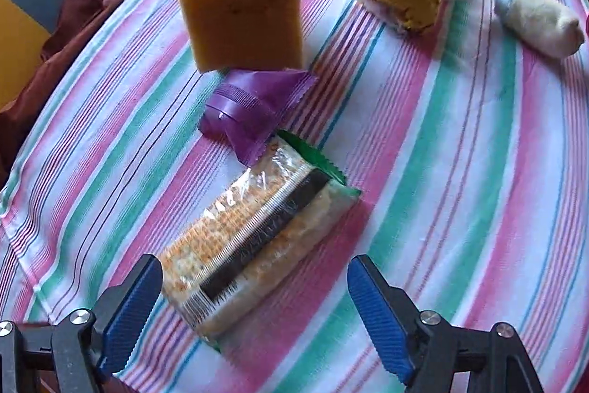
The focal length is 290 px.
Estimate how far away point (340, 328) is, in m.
0.118
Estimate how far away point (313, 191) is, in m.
0.125
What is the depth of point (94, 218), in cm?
18.1
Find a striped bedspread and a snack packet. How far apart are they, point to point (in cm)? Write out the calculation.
Striped bedspread: pixel (477, 149), depth ≈ 12.5 cm
Snack packet: pixel (280, 209), depth ≈ 12.7 cm
Gap across the image ≈ 11.5 cm
Depth gap = 12.7 - 12.5 = 0.2 cm
Distance = √(gap across the image² + depth gap²) = √(11.5² + 0.2²) = 11.5 cm
